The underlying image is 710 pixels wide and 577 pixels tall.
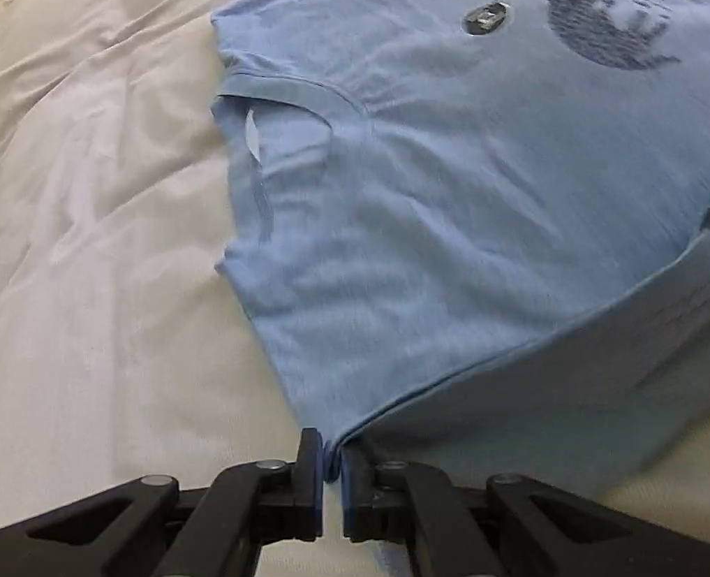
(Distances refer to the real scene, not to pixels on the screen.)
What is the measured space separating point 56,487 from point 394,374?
23.3 centimetres

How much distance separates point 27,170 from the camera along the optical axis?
1.655 feet

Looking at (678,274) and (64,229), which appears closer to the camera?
(678,274)

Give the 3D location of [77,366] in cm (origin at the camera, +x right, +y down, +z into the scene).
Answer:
(-18.7, 5.0, 31.6)

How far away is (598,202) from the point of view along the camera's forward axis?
19.5 centimetres

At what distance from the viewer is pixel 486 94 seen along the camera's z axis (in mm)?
249

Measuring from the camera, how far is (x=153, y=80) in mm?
445

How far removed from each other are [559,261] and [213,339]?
6.92 inches

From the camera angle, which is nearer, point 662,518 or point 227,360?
point 662,518

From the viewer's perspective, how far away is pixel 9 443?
320 millimetres

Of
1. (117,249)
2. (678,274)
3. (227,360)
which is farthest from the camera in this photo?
(117,249)

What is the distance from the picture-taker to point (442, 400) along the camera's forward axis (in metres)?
0.165

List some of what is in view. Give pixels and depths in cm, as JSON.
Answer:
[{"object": "white quilted bed", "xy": [61, 218], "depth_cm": 41.8}, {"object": "light-blue printed cotton T-shirt", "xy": [445, 163], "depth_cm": 24.6}]

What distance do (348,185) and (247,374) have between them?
4.31 inches

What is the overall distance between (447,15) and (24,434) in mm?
409

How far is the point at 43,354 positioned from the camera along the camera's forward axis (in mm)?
343

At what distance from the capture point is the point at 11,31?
1.945 ft

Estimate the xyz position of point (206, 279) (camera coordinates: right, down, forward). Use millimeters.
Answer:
(-84, -6, 292)
